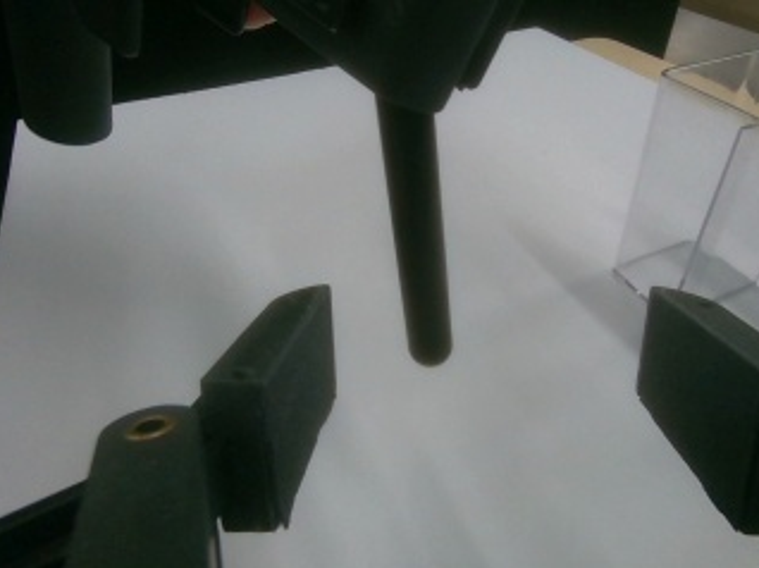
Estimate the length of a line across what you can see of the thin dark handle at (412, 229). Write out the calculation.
Actual size ≈ 1.1 cm
Edges: (394, 232), (442, 226)
Apparent size = √((442 - 394)² + (232 - 226)²) = 48 px
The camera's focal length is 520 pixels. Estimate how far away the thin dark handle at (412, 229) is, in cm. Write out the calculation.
Depth = focal length · actual size / apparent size = 520 · 1.1 / 48 = 11.9 cm
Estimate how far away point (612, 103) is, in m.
0.42
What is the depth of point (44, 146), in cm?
38.0
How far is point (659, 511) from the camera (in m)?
0.18
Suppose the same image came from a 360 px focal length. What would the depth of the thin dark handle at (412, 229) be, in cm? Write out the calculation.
Depth = focal length · actual size / apparent size = 360 · 1.1 / 48 = 8.3 cm
